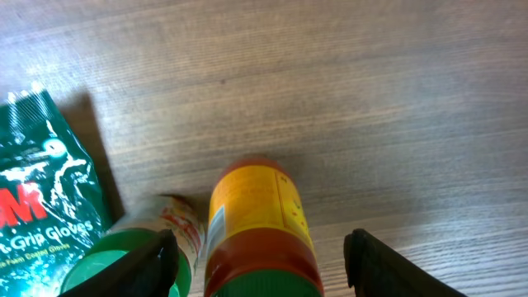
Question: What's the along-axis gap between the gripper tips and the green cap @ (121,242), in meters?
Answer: 0.039 meters

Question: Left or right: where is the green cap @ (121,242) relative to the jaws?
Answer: Left

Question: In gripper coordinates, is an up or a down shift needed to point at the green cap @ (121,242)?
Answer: Down

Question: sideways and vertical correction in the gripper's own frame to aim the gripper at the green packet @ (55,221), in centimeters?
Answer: Left: 16.1 centimeters and down: 6.8 centimeters

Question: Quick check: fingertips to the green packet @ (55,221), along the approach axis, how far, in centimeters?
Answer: 8.8 centimeters

